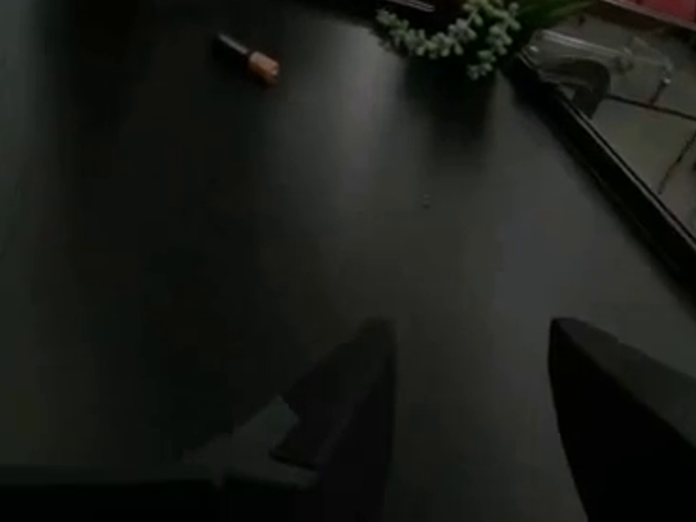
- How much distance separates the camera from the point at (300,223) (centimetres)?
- From the lens, the point at (300,223) is about 30.9cm away.
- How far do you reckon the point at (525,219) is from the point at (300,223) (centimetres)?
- The segment joining the point at (525,219) and the point at (300,223) has a length of 15.7cm.
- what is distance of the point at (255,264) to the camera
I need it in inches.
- The point at (255,264) appears at a camera distance of 10.9in.
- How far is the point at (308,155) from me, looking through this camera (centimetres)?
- The camera is separated from the point at (308,155) by 35.5cm.
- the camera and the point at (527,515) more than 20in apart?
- no
